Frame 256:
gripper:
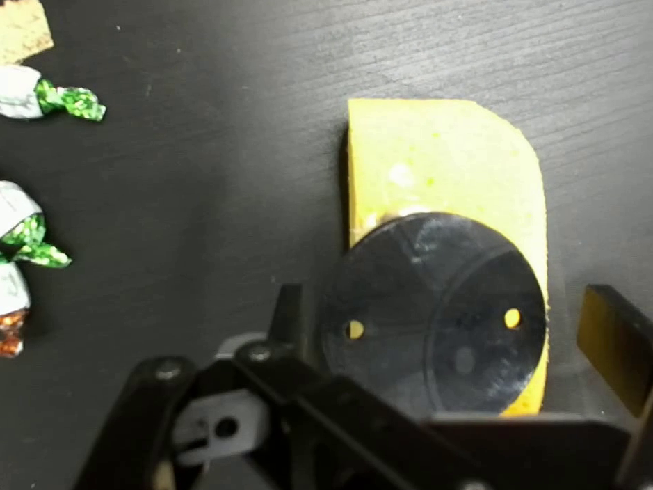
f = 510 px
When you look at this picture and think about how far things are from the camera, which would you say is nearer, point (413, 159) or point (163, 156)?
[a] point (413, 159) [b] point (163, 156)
[a]

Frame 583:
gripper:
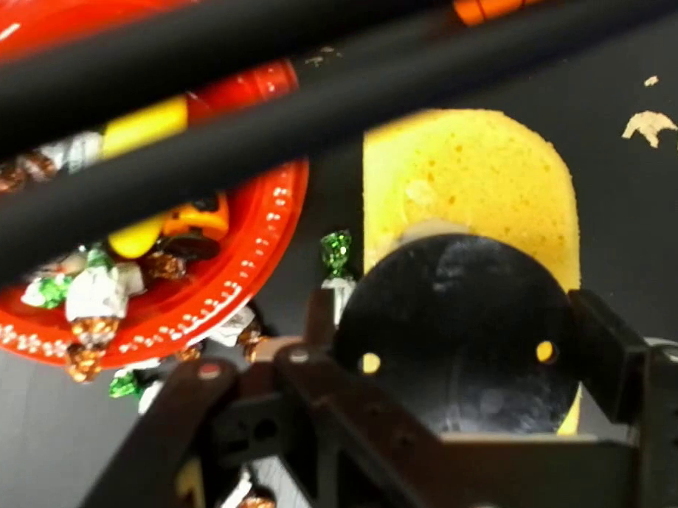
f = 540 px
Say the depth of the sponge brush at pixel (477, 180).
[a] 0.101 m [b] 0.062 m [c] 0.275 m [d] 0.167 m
[d]

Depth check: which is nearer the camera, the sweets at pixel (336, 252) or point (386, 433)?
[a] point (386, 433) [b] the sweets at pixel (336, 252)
[a]

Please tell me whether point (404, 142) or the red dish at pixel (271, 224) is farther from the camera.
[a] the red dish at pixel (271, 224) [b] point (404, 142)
[a]

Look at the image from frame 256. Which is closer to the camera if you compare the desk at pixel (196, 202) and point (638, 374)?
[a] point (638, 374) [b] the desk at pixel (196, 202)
[a]

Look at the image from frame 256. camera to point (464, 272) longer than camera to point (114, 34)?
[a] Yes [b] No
[b]

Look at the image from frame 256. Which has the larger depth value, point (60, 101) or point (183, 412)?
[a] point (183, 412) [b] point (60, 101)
[b]

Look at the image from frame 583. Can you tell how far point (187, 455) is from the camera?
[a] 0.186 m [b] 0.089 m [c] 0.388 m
[b]

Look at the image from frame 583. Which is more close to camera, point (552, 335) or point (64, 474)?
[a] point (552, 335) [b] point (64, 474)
[a]

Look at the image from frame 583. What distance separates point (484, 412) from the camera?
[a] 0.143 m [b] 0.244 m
[a]

